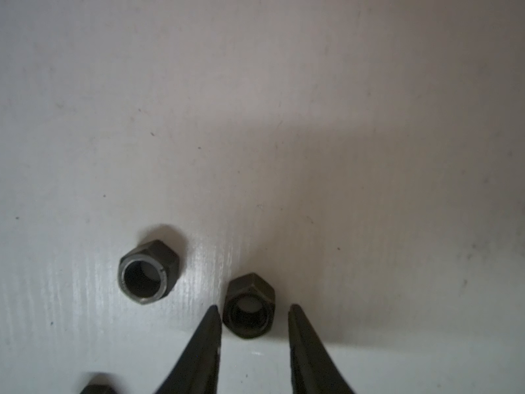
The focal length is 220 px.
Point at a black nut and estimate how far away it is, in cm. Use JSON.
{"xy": [250, 296], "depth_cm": 9.0}
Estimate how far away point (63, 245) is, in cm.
9.7
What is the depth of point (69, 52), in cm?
8.6
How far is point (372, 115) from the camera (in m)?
0.09
